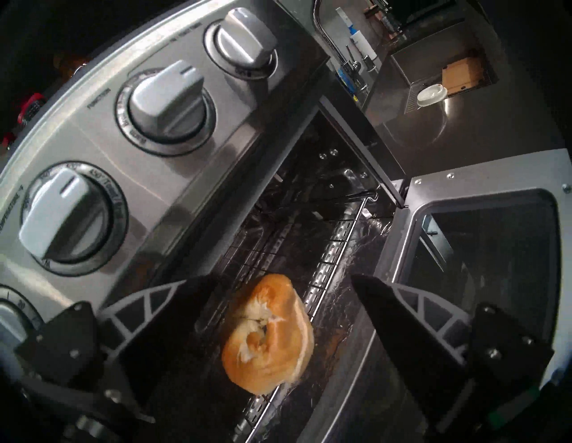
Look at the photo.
Quick one: depth of the rack at x=272, y=247 (mm)? Reply in plain English. Answer: 422 mm or so.
How far is the spot at pixel x=138, y=270 from where the picture was taken (mm)? Reply in plain English. Answer: Roughly 98 mm from the viewpoint.
From the camera's point of view, which is nearer: the spot at pixel x=107, y=235 or the spot at pixel x=359, y=335? Reply in plain English. Answer: The spot at pixel x=107, y=235 is closer.
Order the spot at pixel x=272, y=265 and the spot at pixel x=412, y=327 by distance to the camera: which is closest? Reply in plain English. Answer: Looks like the spot at pixel x=412, y=327.
quick q: the spot at pixel x=281, y=78 under 400 mm from the cam? (Y/N) Answer: Y
please estimate depth for the spot at pixel x=373, y=86
(Unit: mm) Reply in plain English. Answer: Estimated at 790 mm.
